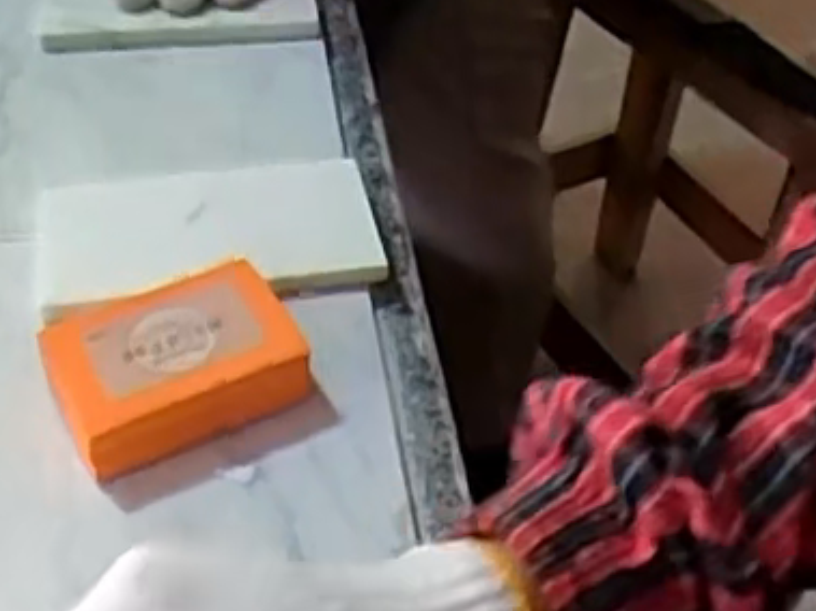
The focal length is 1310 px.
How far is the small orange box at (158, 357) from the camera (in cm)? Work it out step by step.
Edge pixels: (59, 409), (291, 314)
Physical size: about 9.9 cm
Size in pixels = sqrt((291 - 59)^2 + (409 - 314)^2) = 251 px
Distance = focal length * physical size / size in pixels = 1310 * 9.9 / 251 = 51.7 cm
